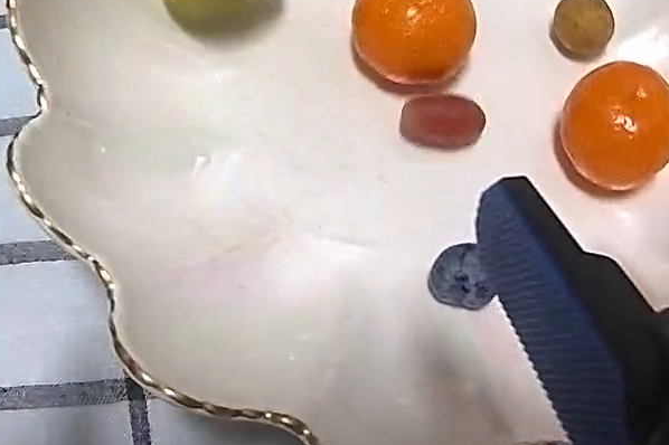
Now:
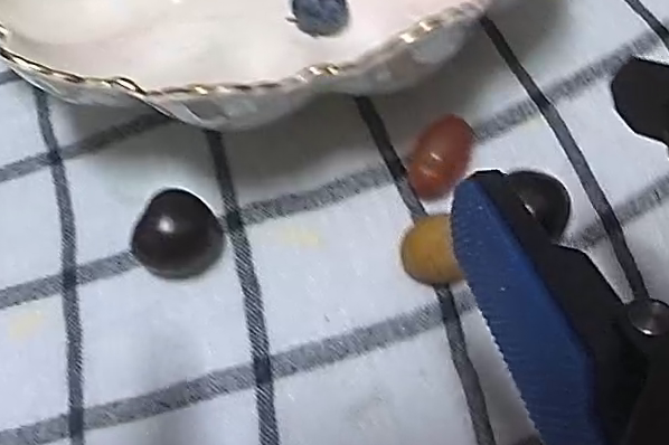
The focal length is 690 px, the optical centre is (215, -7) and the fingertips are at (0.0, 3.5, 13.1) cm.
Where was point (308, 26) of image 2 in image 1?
[449, 296]
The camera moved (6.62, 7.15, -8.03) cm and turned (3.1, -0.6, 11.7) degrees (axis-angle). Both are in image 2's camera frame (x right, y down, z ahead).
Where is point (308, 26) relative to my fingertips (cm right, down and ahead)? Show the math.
Same point in image 1: (449, 296)
Lens distortion: too large to triangulate
Depth ≈ 26.4 cm
Right of the camera = (x - centre x) × depth / focal length = (308 - 215) × 26.4 / 690 = 3.6 cm
Down from the camera = (y - centre y) × depth / focal length = (26 - (-7)) × 26.4 / 690 = 1.3 cm
Offset = (right, down, depth) - fingertips = (3.6, 1.3, 26.4) - (0.0, 3.5, 13.1) = (3.6, -2.2, 13.3) cm
Between the fingers? no
